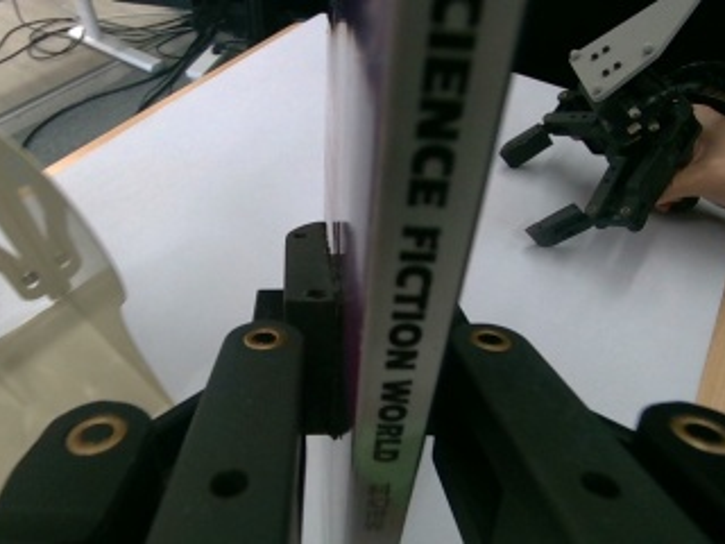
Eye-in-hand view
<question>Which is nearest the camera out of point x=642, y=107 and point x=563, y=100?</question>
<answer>point x=642, y=107</answer>
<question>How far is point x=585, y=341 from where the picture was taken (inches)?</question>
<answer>13 inches</answer>
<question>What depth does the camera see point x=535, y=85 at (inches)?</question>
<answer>21 inches</answer>
